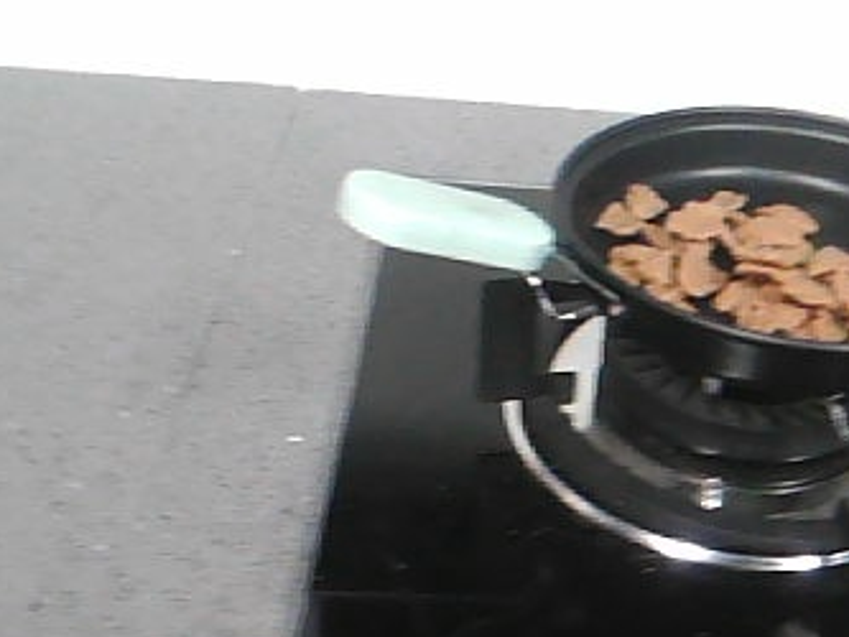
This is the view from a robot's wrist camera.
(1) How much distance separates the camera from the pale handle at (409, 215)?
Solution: 342 mm
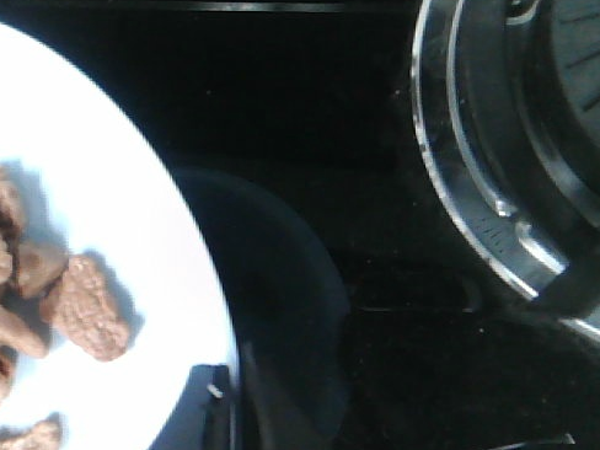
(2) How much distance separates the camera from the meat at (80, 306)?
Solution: 138 mm
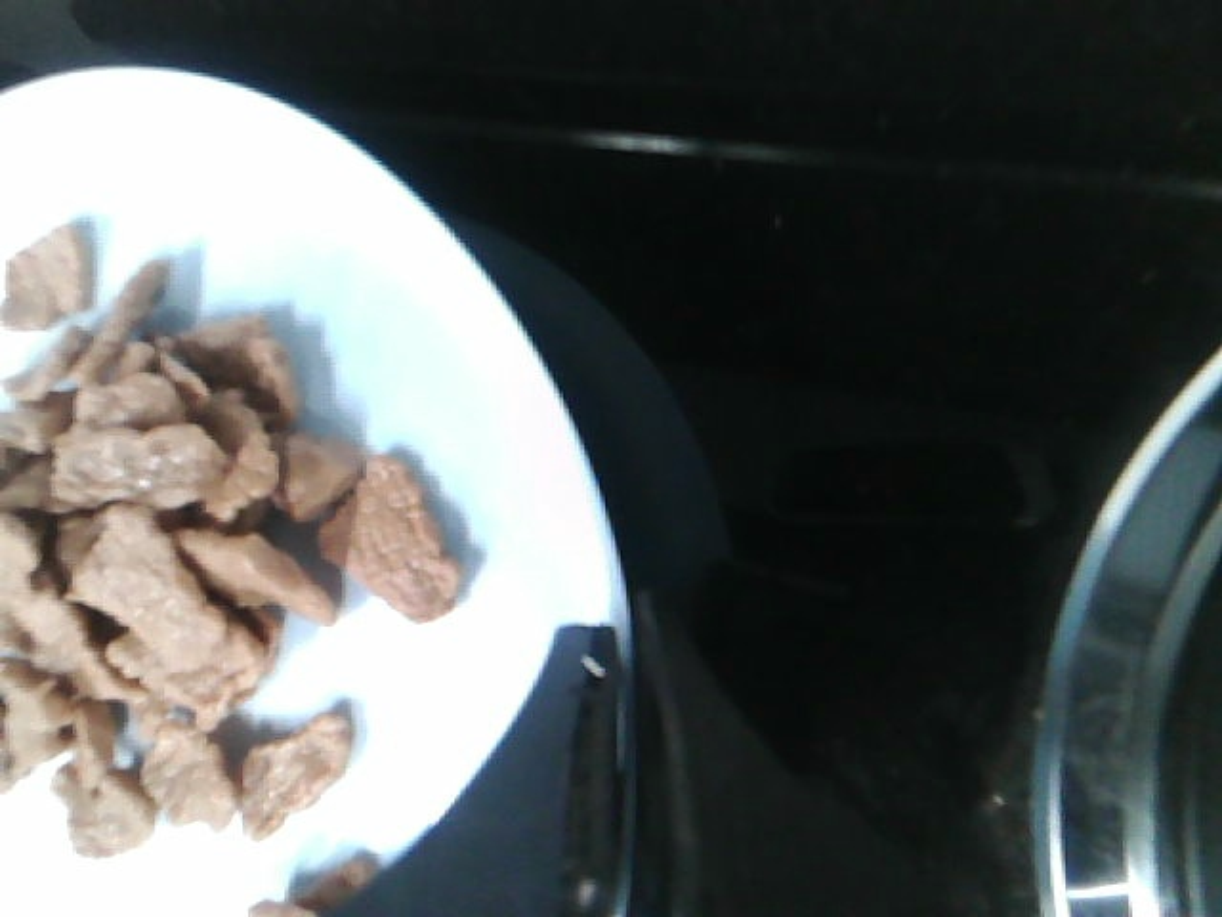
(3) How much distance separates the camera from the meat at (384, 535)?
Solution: 139 mm
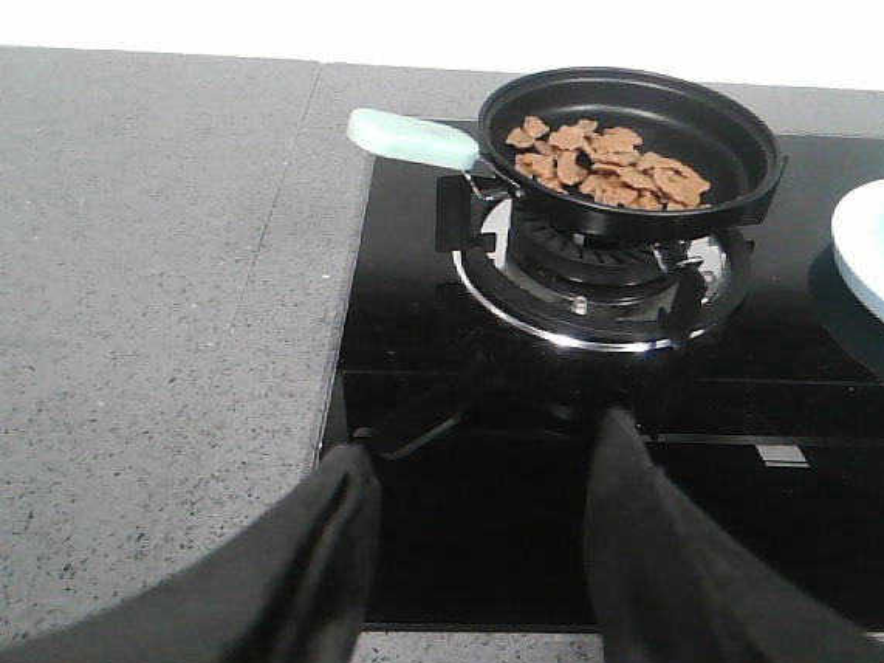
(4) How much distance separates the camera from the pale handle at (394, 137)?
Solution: 339 mm
